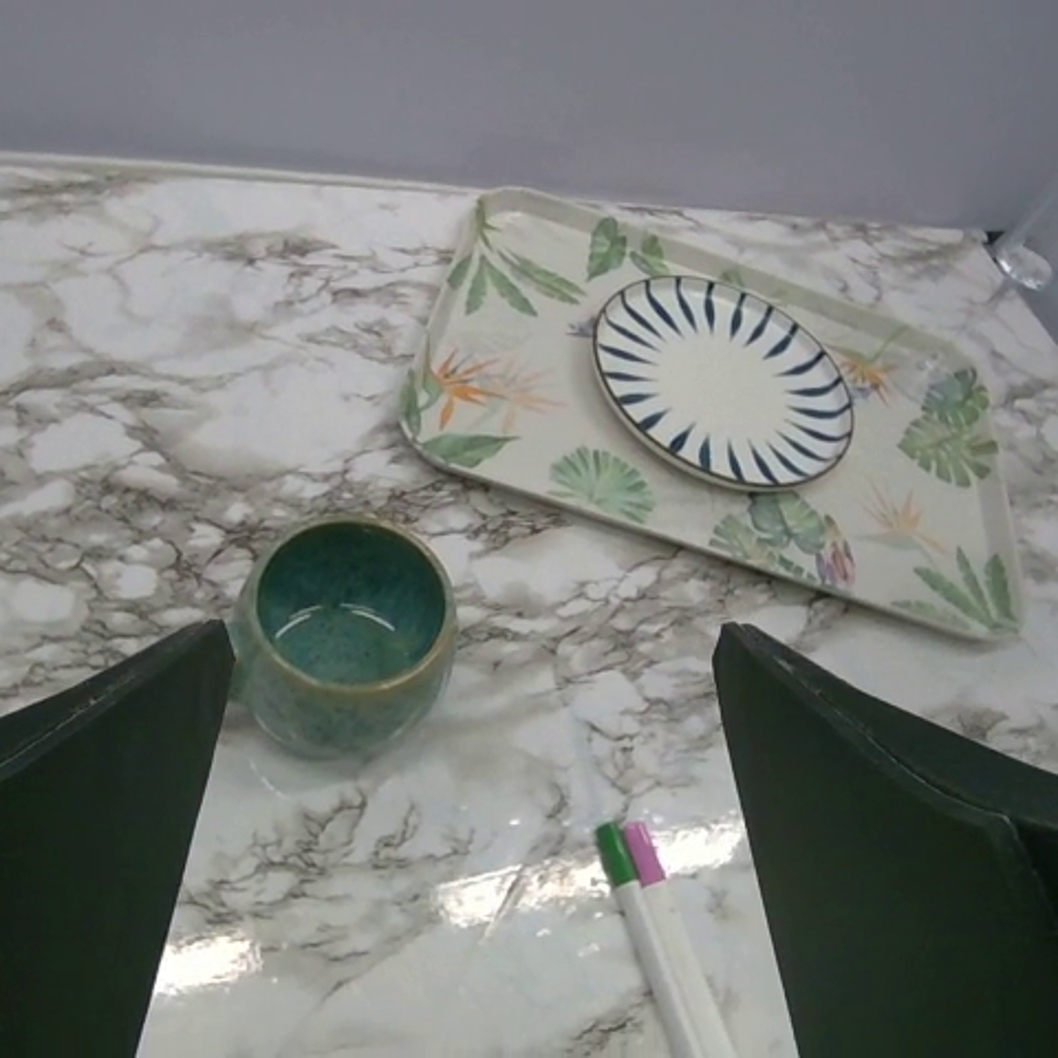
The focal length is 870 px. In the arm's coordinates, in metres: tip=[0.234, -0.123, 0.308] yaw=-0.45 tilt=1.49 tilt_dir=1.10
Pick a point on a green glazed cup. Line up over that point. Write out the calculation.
Green glazed cup: at (342, 633)
Spot straight below the gripper: (326, 952)
Gap right in the picture ≈ -0.010 m
Gap up in the picture ≈ 0.153 m
Picture right, in the arm's axes = (cos(yaw), sin(yaw)) = (cos(-0.45), sin(-0.45)) = (0.900, -0.435)
Picture up, in the arm's axes = (-sin(yaw), cos(yaw)) = (0.435, 0.900)
Move = gap right · picture right + gap up · picture up = -0.010 · (0.900, -0.435) + 0.153 · (0.435, 0.900) = (0.058, 0.142) m
Target = tip + move = (0.234, -0.123) + (0.058, 0.142) = (0.292, 0.019) m
Distance to move = √(0.058² + 0.142²) = 0.153 m
Lined up before the move (within 0.02 m)? 0.153 ≥ 0.02, so no
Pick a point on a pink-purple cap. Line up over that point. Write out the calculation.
Pink-purple cap: at (644, 849)
Spot straight below the gripper: (326, 952)
Gap right in the picture ≈ 0.151 m
Gap up in the picture ≈ 0.052 m
Picture right, in the arm's axes = (cos(yaw), sin(yaw)) = (cos(-0.45), sin(-0.45)) = (0.900, -0.435)
Picture up, in the arm's axes = (-sin(yaw), cos(yaw)) = (0.435, 0.900)
Move = gap right · picture right + gap up · picture up = 0.151 · (0.900, -0.435) + 0.052 · (0.435, 0.900) = (0.159, -0.019) m
Target = tip + move = (0.234, -0.123) + (0.159, -0.019) = (0.393, -0.142) m
Distance to move = √(0.159² + (-0.019)²) = 0.160 m
Lined up before the move (within 0.02 m)? 0.160 ≥ 0.02, so no
